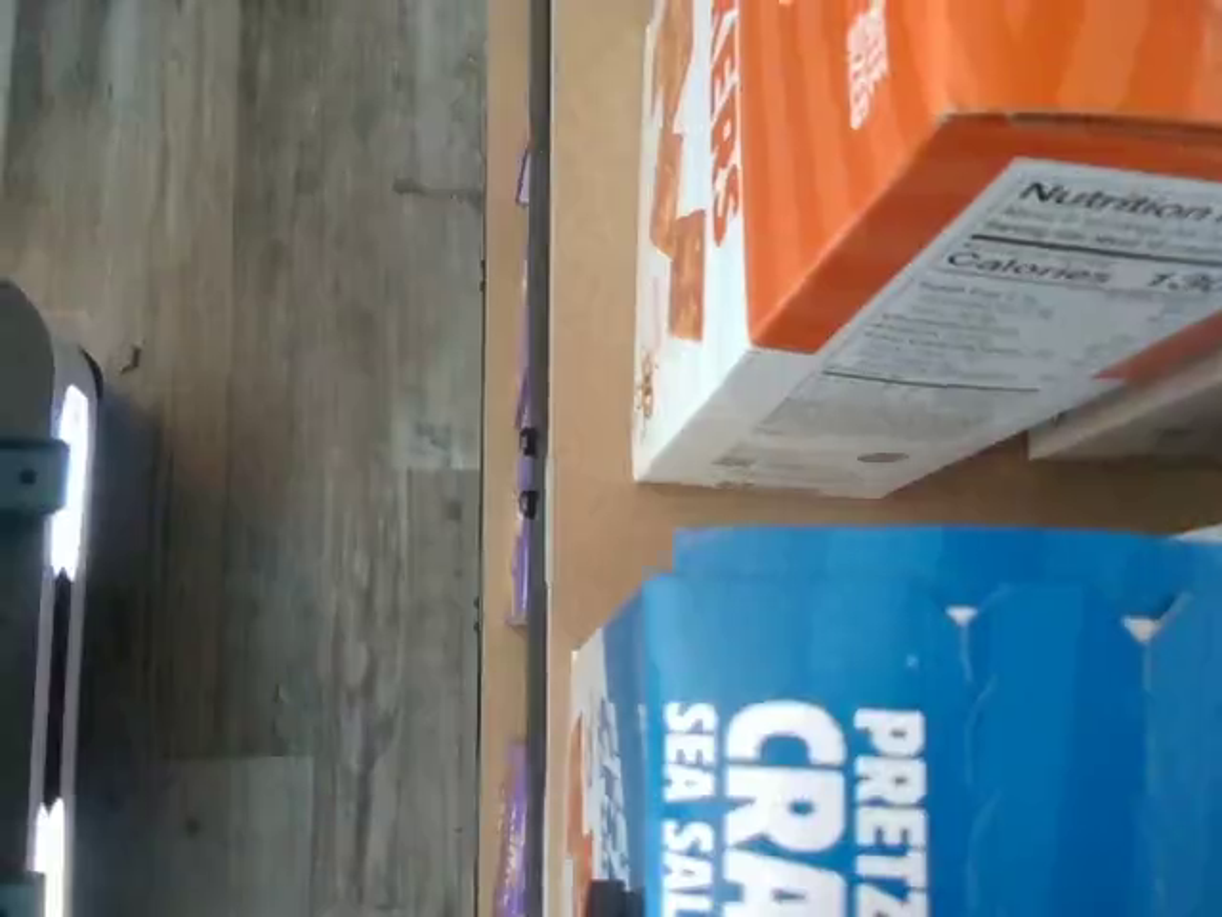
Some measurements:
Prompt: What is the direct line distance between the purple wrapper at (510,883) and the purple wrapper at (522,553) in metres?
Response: 0.220 meters

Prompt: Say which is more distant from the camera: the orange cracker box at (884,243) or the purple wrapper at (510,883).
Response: the purple wrapper

